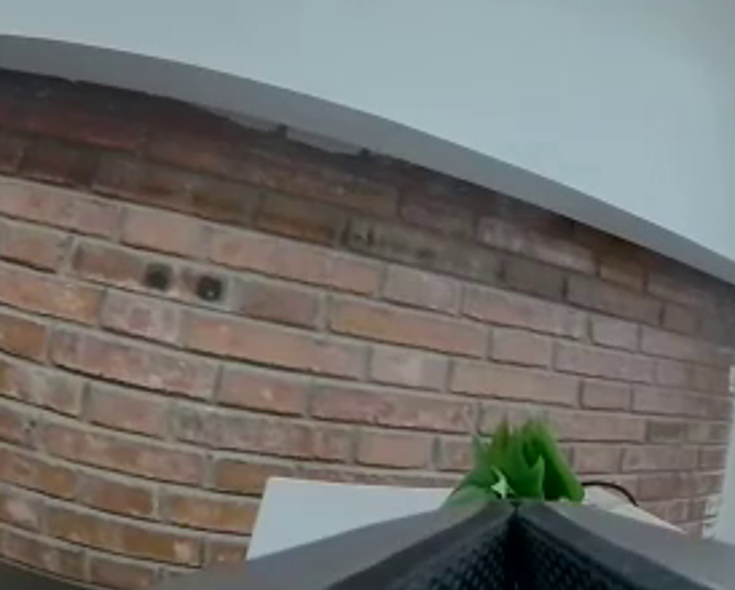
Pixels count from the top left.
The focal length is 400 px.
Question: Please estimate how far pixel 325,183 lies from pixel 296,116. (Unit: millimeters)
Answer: roughly 103 mm

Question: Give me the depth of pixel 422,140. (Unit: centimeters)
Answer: roughly 47.0 cm

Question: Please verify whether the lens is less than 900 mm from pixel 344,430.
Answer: yes

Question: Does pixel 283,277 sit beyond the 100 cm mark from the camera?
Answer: no

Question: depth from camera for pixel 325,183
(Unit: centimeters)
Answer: roughly 56.5 cm

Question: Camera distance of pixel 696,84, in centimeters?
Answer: roughly 53.5 cm

